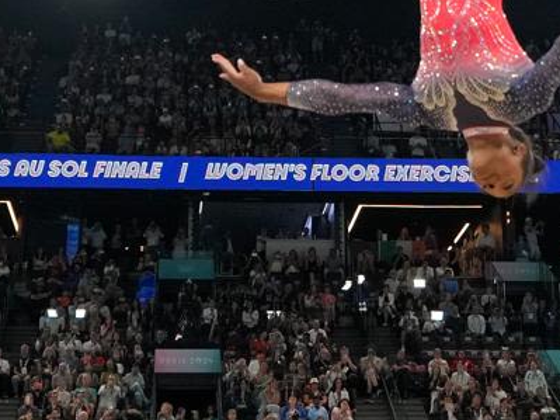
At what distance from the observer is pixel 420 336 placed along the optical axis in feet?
67.9

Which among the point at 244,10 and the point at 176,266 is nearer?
the point at 176,266

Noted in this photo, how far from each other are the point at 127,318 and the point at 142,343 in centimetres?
104

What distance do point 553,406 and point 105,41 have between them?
15202mm

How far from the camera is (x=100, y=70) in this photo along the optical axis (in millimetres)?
27933

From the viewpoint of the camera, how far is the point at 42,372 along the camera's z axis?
19.2m

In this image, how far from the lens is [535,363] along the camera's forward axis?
19.1 meters

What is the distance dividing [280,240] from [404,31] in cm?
822

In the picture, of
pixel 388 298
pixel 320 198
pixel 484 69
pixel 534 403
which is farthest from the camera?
pixel 320 198

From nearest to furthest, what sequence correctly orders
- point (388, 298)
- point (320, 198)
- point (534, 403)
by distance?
1. point (534, 403)
2. point (388, 298)
3. point (320, 198)

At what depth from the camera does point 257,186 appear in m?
24.2

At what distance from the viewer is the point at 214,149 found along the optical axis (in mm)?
24667

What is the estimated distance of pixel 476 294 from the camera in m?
21.8

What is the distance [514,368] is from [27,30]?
53.2 ft

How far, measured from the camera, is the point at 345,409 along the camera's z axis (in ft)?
57.8

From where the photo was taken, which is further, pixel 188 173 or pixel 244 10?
pixel 244 10

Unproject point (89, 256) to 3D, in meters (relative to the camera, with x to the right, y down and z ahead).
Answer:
(-3.48, 0.85, 24.17)

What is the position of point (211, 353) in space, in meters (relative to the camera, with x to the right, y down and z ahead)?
(-1.04, 2.22, 19.96)

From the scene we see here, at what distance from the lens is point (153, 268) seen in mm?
23302

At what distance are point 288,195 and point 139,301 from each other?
205 inches

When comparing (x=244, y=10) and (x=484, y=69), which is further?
(x=244, y=10)

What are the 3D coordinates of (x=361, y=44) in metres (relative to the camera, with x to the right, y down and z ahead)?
(1.91, -3.91, 29.67)

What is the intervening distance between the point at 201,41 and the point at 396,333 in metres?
10.8
